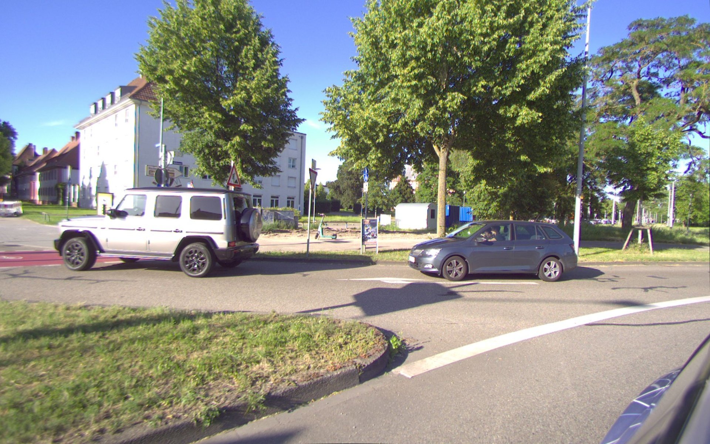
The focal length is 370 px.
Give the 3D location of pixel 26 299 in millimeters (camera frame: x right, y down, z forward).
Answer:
(-4988, 1207, 5663)

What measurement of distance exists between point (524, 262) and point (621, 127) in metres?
22.2

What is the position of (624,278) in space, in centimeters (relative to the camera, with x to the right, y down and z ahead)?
(700, 148, 937)

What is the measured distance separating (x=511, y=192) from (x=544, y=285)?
16947 mm

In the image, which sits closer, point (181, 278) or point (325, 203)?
point (181, 278)

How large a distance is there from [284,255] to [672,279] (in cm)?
1051

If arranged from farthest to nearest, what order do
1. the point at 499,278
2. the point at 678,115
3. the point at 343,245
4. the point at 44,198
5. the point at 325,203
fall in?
the point at 44,198 > the point at 325,203 > the point at 678,115 > the point at 343,245 > the point at 499,278

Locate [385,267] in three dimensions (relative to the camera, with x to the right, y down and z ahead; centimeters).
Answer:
(99, 133, 1021)

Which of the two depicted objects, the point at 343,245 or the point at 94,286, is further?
the point at 343,245

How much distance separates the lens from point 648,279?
9.36 meters

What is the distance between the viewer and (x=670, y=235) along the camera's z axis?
24.1 metres

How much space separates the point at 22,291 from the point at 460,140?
13312 mm

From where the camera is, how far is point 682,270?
11.2m

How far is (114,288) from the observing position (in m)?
6.57

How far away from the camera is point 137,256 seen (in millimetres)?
8126

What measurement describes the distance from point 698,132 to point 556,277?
82.4ft

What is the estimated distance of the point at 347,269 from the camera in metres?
9.61

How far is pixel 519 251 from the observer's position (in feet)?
28.8

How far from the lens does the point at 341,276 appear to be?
28.1 ft

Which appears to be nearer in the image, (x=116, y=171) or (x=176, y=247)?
(x=176, y=247)

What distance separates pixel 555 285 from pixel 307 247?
8.86 meters

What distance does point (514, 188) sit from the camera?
24.5 meters

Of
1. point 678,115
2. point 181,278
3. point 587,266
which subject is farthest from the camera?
point 678,115
